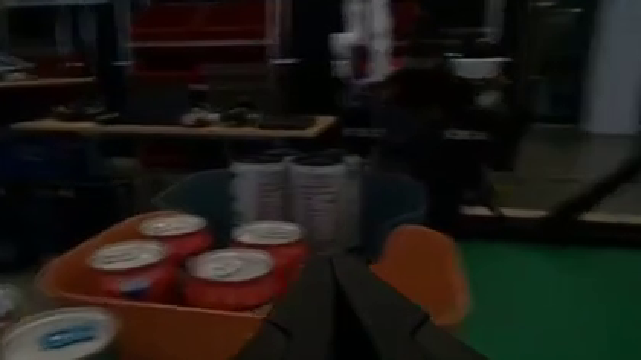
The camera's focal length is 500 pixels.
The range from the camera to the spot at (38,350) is 0.20 metres.
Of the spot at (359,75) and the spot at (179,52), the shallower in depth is the spot at (359,75).
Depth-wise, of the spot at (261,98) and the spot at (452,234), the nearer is the spot at (452,234).
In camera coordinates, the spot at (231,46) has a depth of 3.66 metres.
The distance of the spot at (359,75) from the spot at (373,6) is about 0.36 metres.
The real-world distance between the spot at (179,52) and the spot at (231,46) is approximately 0.40 metres.
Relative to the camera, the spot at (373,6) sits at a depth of 2.65 metres.
